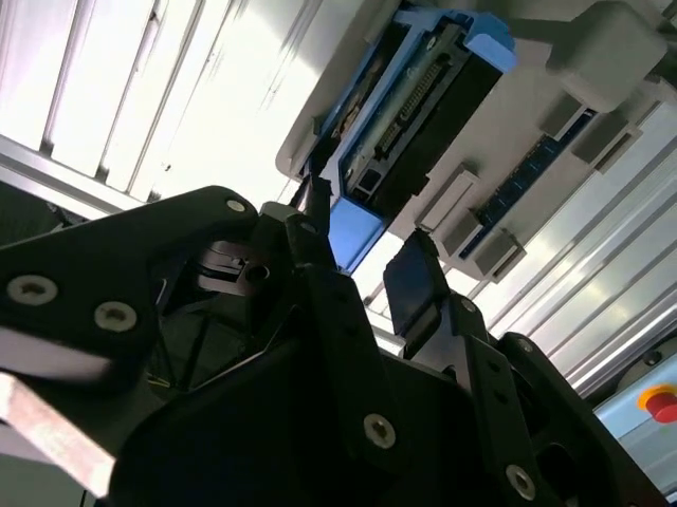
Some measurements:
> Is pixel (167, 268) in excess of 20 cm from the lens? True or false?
false
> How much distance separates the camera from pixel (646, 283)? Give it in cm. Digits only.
38.5
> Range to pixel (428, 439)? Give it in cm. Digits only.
7.5
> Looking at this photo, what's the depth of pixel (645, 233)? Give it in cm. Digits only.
35.7
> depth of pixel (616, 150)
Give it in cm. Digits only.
28.6
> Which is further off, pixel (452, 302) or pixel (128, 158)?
pixel (128, 158)
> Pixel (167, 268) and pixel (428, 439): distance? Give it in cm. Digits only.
6.0
